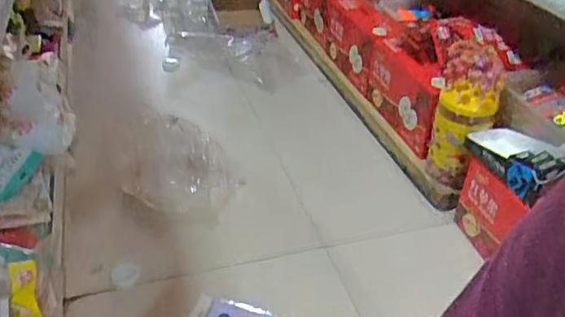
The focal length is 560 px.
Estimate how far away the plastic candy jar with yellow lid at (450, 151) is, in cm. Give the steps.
Edges: (474, 82), (443, 195)
Physical span ≈ 28.5 cm
Apparent span = √((474 − 443)² + (195 − 82)²) = 117 px
Distance = focal length × physical span / apparent span = 560 × 28.5 / 117 = 136.4 cm
